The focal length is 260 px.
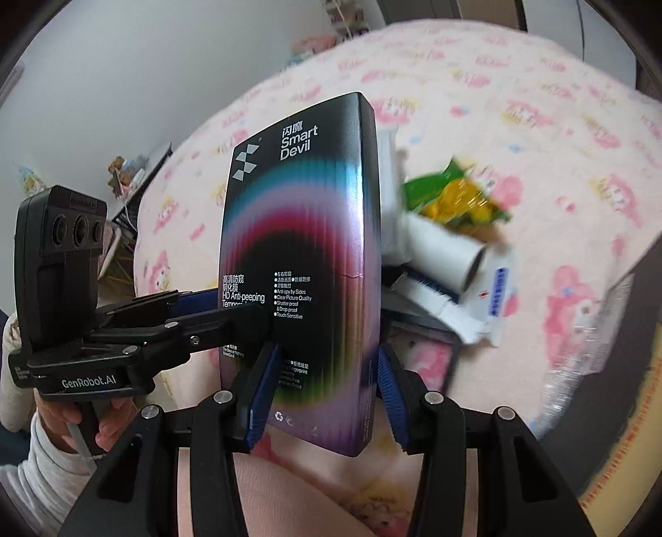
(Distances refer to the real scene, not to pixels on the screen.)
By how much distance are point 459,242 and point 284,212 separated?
12.7cm

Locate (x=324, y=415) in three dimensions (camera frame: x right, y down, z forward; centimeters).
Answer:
(-0.1, 6.0, 10.4)

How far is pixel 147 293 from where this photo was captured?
345 millimetres

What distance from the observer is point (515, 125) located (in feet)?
0.811

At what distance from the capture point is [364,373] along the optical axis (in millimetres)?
100

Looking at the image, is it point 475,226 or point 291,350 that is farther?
point 475,226

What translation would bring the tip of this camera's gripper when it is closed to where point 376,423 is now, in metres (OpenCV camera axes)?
(0.037, 0.074, 0.045)

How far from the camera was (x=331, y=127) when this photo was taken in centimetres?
10.9

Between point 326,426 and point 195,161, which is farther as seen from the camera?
point 195,161

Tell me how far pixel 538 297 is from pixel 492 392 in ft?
0.296

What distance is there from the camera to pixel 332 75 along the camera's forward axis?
493mm

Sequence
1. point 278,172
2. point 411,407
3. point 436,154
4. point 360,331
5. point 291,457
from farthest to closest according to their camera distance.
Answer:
point 436,154 → point 291,457 → point 278,172 → point 360,331 → point 411,407

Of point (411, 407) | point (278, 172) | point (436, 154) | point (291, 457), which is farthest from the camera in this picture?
point (436, 154)

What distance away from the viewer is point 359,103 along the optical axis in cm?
10.4

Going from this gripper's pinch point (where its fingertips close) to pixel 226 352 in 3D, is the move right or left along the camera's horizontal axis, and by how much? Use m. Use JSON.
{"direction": "left", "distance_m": 0.062}

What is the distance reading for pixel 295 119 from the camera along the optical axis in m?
0.122

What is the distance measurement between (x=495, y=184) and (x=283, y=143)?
237mm

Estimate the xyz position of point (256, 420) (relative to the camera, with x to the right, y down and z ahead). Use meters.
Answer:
(-0.023, 0.045, 0.072)

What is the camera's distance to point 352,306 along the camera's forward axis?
0.099m

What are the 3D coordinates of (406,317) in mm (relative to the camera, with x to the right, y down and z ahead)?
(62, 28, 192)

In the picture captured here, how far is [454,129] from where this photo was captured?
28.2 centimetres

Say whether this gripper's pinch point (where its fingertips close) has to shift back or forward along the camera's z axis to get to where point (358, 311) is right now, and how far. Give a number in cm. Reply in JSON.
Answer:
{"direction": "back", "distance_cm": 3.1}

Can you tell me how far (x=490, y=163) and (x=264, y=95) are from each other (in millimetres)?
640

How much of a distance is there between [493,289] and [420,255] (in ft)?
0.230

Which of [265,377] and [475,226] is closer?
[265,377]

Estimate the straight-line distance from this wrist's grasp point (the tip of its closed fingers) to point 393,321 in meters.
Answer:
0.089
